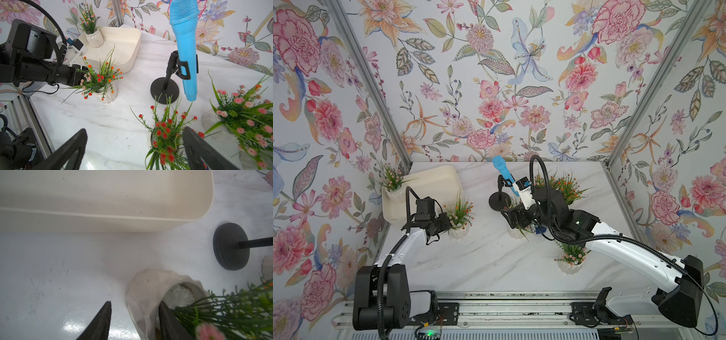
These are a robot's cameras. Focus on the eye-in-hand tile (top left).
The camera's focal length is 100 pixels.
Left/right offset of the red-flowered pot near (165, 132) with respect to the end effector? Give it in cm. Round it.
right 6 centimetres

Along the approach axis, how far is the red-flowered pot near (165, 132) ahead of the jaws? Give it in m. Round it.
0.06 metres

